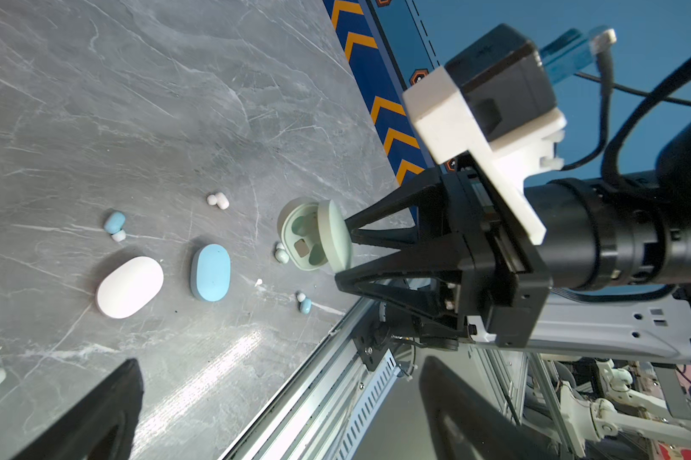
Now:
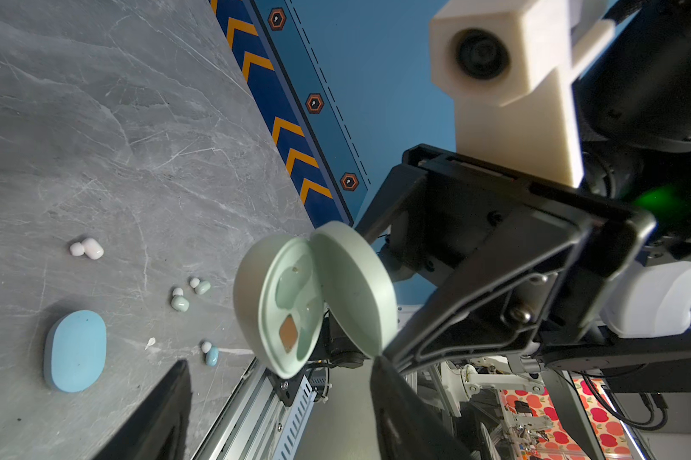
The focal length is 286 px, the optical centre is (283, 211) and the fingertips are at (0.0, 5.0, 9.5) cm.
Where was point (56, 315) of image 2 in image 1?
[198, 245]
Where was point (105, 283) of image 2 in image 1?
[229, 229]
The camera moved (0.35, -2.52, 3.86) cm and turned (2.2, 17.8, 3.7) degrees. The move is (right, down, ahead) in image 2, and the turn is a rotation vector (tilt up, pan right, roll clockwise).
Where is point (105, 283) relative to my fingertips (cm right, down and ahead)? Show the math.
In image 1: (229, 229)
Lens distortion: small, but non-square pixels can throw off triangulation
Depth by eye ≈ 29.3 cm
Right of the camera ≈ -18.2 cm
Down from the camera ≈ 6.9 cm
Offset = (right, down, depth) - fingertips = (-18.2, 6.9, 29.3) - (0.0, 5.0, 9.5) = (-18.2, 1.9, 19.8) cm
Between the fingers? no
